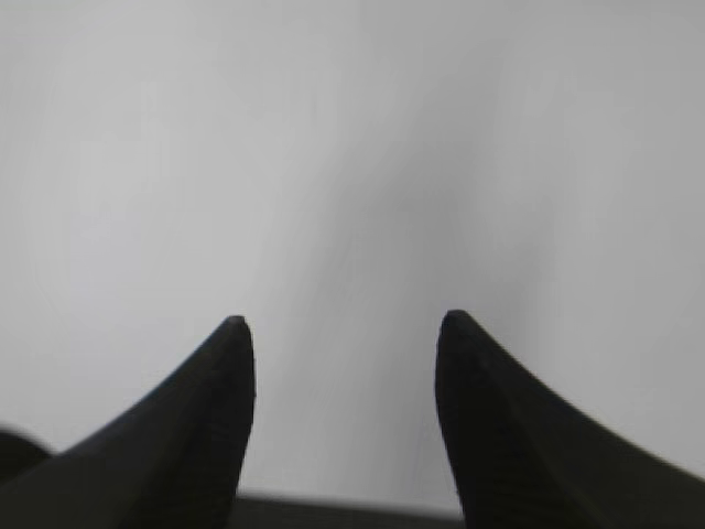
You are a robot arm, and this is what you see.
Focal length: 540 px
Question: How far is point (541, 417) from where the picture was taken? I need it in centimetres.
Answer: 7.9 cm

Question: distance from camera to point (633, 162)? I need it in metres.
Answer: 0.323 m

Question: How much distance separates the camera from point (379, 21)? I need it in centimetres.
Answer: 28.4 cm

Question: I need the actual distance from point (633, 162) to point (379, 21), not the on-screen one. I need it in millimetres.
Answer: 171 mm

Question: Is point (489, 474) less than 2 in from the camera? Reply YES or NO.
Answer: NO

